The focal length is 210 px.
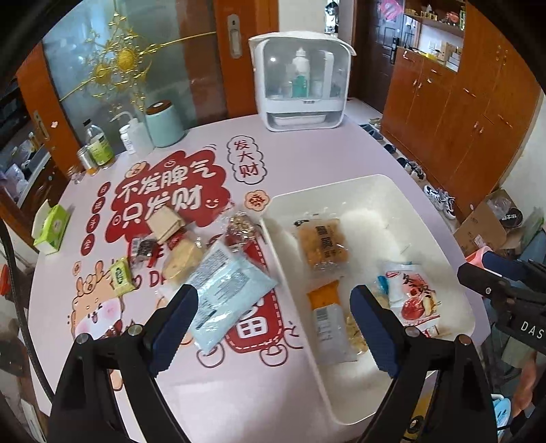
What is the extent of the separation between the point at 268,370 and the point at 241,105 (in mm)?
748

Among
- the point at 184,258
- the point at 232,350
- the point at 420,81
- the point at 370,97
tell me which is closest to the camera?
the point at 232,350

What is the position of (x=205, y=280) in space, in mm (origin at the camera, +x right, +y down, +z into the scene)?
(-97, 72, 291)

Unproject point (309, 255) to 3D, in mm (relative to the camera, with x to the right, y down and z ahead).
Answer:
(55, 35, 299)

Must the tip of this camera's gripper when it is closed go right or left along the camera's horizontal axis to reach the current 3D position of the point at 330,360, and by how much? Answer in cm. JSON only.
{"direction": "right", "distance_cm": 7.3}

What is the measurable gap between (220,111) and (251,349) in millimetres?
725

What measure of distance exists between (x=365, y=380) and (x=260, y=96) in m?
0.644

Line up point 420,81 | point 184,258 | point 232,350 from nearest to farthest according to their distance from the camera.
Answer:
point 232,350 → point 184,258 → point 420,81

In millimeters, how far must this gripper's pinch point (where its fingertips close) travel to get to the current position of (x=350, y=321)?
187

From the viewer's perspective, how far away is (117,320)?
0.277 m

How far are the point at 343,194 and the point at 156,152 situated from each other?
561 mm

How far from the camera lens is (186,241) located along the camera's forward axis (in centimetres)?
31.5

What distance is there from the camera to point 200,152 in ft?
1.739

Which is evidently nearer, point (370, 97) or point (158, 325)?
point (158, 325)

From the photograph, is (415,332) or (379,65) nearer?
(415,332)

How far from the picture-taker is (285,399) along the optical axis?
0.220m

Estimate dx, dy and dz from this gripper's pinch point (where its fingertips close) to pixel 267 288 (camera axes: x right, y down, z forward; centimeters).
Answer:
(-0.5, 4.6, 15.7)

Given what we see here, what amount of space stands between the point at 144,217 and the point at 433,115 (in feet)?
6.675

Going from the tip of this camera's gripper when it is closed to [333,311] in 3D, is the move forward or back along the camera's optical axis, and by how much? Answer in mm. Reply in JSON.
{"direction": "forward", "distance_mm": 124}

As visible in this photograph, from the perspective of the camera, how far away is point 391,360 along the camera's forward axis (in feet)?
0.199

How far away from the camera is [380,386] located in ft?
0.684

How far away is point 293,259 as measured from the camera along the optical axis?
13.28 inches

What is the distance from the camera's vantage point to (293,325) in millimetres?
282

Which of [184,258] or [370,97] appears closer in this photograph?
[184,258]

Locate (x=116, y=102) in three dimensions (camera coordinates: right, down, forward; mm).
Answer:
(-530, -441, 468)

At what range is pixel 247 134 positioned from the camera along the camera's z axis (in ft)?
1.872

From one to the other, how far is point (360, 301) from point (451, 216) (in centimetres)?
180.6
